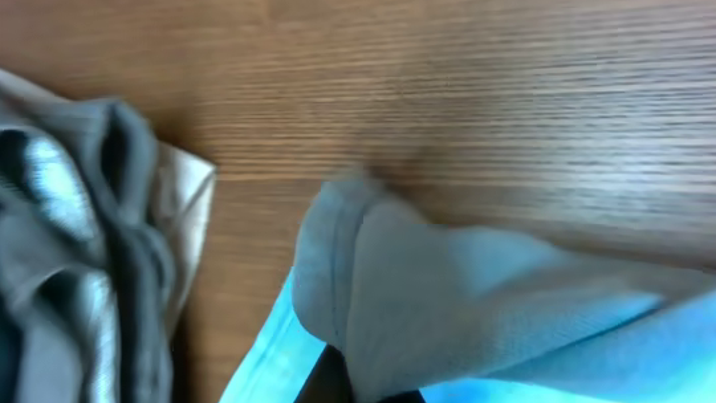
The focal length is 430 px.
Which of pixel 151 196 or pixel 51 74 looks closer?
pixel 151 196

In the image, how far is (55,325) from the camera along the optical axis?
176mm

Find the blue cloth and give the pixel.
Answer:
[470,302]

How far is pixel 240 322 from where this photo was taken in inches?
9.64

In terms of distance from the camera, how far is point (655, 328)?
0.549 feet

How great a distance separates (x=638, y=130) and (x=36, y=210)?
0.254 m

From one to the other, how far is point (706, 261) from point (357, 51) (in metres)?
0.182

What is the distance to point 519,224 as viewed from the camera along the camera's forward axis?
0.198 m

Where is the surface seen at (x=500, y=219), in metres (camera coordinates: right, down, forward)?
(0.067, 0.008, 0.200)

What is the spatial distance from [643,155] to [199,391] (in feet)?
0.870

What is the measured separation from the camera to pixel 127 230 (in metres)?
0.193

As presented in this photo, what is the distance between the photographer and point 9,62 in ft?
0.955

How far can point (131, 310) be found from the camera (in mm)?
205

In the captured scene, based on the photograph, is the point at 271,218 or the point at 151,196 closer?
the point at 151,196

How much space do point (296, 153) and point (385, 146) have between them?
0.159 feet

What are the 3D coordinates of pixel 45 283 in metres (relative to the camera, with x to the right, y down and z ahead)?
(-0.128, 0.033, 0.176)

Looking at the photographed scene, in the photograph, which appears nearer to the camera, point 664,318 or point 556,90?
point 664,318

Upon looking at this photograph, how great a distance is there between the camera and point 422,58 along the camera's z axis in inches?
8.20
